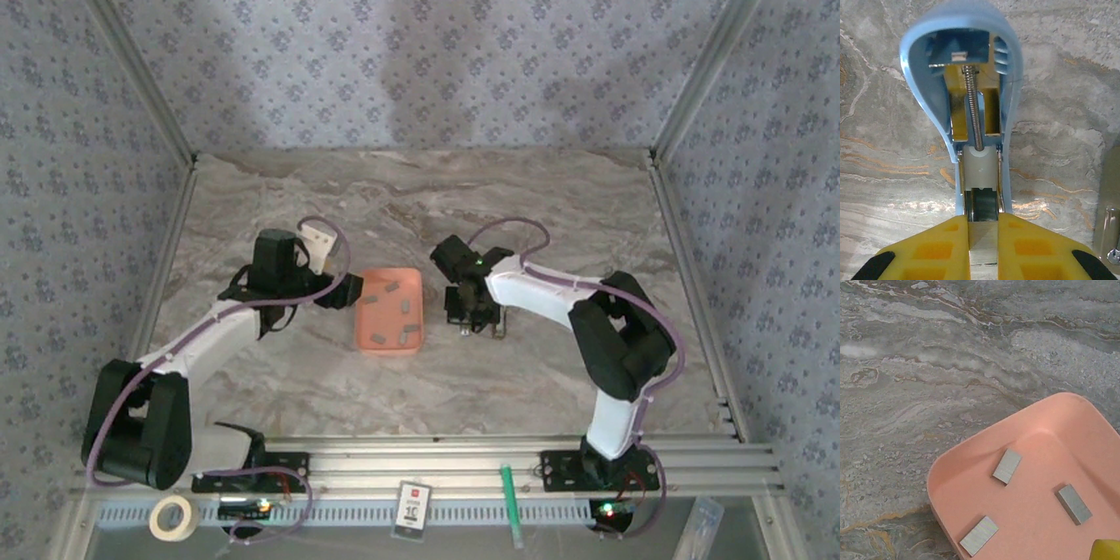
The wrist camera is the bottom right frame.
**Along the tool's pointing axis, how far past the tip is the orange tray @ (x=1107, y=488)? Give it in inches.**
4.9 in

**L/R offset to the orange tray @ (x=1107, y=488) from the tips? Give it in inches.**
right 4.4 in

